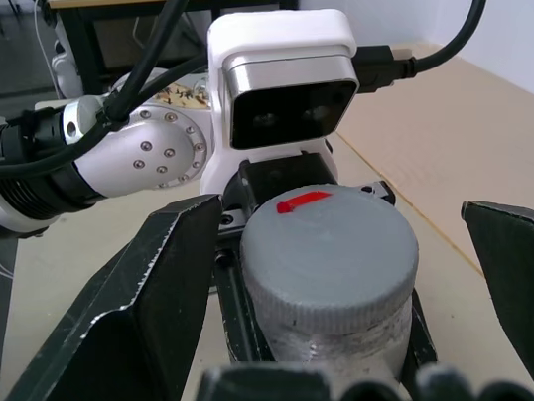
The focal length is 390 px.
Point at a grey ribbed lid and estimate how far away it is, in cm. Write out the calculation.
Position in the image: (330, 267)
Opposite edges: (242, 260), (417, 260)
Apparent size = 417 − 242 = 175 px
True size ≈ 4.4 cm
Depth = focal length × true size ÷ apparent size = 390 × 4.4 ÷ 175 = 9.8 cm
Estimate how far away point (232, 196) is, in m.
0.16
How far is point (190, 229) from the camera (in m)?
0.08
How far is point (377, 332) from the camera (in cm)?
9.3
